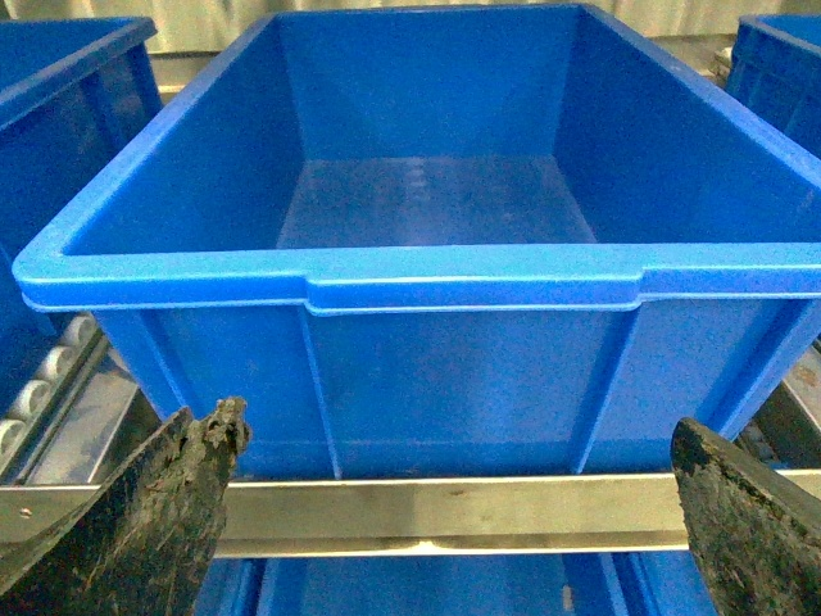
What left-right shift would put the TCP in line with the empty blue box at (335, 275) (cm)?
3.4 centimetres left
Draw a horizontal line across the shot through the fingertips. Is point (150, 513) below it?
Yep
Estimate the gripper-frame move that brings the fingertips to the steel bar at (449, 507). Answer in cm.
1.4 centimetres right, 16.7 centimetres down, 11.6 centimetres forward
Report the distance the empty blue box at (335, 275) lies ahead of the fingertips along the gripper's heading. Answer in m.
About 0.084 metres
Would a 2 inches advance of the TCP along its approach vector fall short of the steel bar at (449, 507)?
Yep
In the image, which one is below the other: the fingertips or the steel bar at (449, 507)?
The steel bar at (449, 507)
